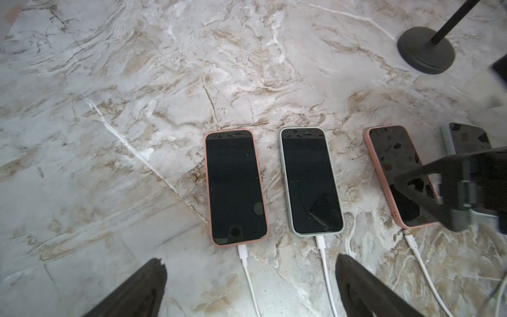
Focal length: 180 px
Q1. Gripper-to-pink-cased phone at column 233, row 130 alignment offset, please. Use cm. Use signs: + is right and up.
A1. -2.5, 1.1

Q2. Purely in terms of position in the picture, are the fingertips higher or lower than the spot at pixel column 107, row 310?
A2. higher

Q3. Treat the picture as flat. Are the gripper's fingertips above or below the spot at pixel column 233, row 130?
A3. below

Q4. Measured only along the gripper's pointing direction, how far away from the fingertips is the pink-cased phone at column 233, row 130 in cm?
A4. 19.5

